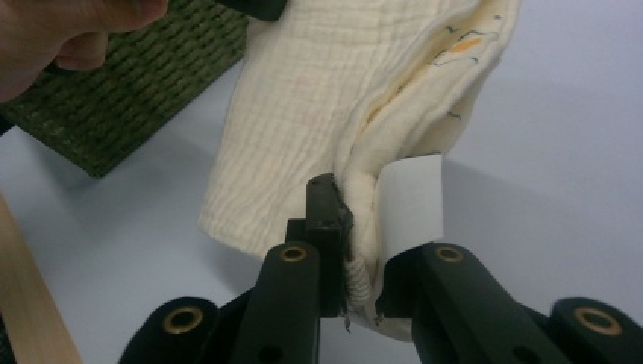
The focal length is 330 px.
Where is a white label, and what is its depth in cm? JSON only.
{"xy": [410, 205], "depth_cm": 7.9}
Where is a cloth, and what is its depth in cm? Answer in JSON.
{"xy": [304, 97], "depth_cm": 15.0}
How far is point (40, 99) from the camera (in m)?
0.246
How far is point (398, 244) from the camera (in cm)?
7.7
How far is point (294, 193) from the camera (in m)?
0.126
